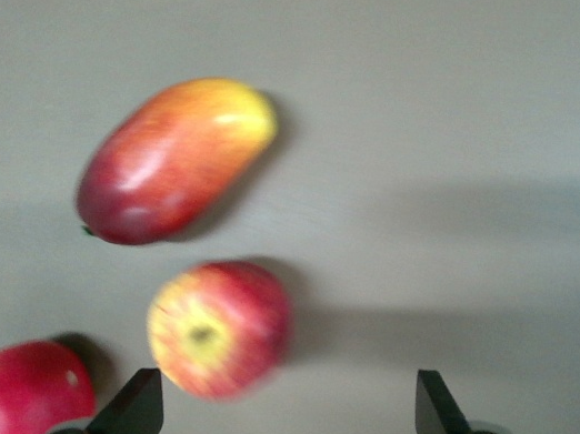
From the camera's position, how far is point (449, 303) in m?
0.243

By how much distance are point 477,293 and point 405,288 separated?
0.134 feet

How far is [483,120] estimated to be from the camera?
9.37 inches

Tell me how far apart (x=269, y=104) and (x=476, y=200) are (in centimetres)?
13.4

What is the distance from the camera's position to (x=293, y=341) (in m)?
0.264

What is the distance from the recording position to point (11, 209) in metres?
0.305

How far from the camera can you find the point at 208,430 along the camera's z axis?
0.910 ft

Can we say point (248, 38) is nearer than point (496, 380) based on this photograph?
No

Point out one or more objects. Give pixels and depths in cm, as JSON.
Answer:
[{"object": "oval red-yellow mango", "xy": [173, 158], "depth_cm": 22.2}, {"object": "plain pinkish-red fruit", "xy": [18, 396], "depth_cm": 23.7}]

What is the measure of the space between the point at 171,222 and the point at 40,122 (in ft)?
0.450

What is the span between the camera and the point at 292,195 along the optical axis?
0.861ft

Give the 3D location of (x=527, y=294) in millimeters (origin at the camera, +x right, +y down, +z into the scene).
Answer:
(134, 44, 234)

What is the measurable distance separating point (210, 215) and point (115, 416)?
0.165 metres

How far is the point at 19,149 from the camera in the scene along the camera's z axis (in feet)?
0.995

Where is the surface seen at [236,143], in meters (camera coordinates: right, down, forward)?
(-0.028, -0.038, 0.228)

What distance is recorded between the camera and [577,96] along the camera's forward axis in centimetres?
22.7

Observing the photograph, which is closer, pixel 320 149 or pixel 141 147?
pixel 141 147

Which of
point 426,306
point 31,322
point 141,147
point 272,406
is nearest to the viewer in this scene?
point 141,147
